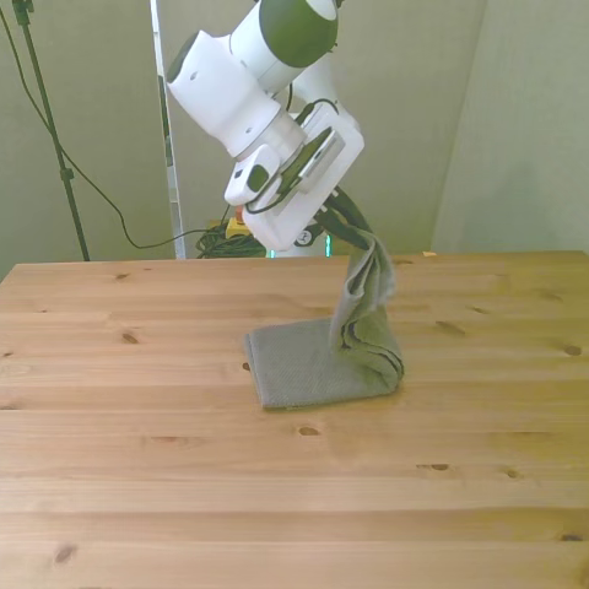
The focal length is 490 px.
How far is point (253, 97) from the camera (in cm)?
57.3
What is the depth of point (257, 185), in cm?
59.1
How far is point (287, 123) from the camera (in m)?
0.591
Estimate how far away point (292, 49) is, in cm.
55.6
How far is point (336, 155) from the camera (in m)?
0.640
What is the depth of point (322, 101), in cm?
64.4
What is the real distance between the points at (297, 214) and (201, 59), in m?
0.216
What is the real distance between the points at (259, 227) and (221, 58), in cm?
19.9
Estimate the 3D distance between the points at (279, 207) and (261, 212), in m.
0.026
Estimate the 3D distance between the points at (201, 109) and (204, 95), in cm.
1.8
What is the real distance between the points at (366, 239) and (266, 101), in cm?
23.1
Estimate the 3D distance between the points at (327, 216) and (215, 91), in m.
0.216
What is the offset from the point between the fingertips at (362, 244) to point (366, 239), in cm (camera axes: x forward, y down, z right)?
-1.1, -0.6, 0.2
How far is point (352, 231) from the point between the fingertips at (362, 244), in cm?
3.2
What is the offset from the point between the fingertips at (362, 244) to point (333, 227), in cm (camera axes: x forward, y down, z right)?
-2.5, -2.1, -4.7
